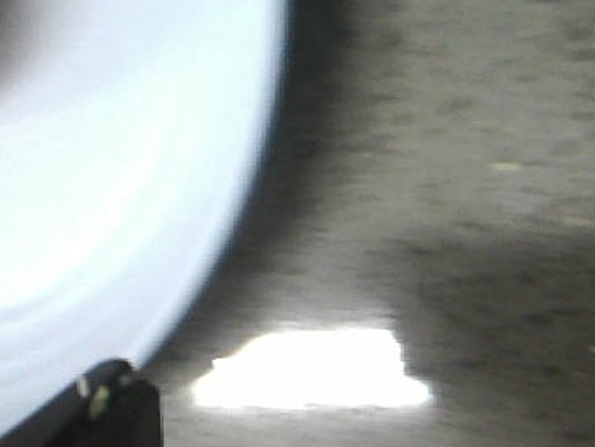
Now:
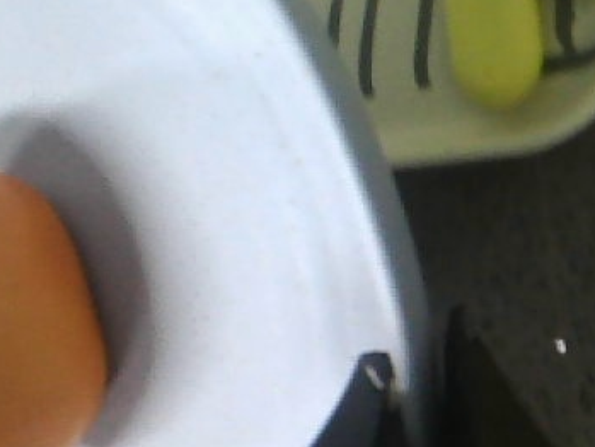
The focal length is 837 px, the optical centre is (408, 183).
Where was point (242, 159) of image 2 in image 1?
out of view
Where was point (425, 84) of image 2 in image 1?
out of view
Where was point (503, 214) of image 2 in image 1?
out of view
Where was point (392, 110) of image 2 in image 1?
out of view
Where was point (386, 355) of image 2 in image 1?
on the gripper
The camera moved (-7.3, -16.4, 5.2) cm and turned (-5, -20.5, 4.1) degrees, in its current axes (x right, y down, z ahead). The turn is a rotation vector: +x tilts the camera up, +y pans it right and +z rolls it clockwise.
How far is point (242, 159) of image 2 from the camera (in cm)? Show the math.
Match in image 1: out of view, so can't triangulate
Depth by eye ~ 13.6 cm
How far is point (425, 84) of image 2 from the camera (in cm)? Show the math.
Match in image 1: out of view, so can't triangulate
Depth by eye ~ 19.9 cm
